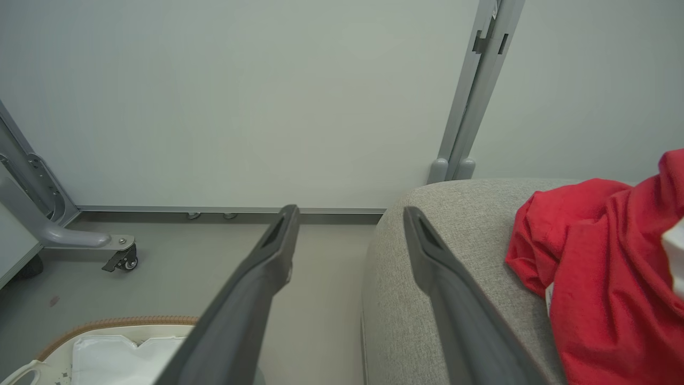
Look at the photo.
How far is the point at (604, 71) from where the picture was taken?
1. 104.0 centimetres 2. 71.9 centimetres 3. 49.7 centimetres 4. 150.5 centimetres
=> 3
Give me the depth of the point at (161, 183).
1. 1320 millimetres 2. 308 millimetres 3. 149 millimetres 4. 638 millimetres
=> 4
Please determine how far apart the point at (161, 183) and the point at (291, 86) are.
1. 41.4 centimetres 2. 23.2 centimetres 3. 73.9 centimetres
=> 1
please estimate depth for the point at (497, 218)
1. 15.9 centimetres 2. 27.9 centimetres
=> 2
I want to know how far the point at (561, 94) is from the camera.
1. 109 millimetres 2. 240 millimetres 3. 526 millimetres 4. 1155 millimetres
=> 3
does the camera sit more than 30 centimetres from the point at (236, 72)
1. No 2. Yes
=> 2
